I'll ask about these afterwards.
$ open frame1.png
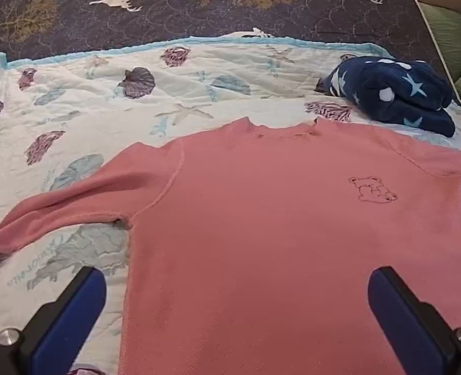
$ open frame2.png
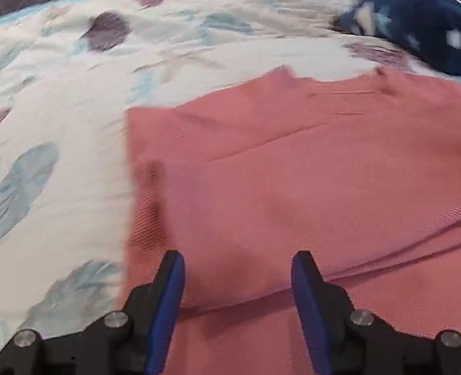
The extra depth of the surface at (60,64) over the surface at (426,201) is 0.37 m.
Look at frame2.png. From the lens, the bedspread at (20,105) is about 0.37 m away.
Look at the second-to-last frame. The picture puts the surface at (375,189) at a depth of 0.32 m.
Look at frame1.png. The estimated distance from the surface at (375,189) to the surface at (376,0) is 1.14 m.
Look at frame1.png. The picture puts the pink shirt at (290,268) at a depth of 0.24 m.
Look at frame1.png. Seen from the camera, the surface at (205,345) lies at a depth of 0.19 m.
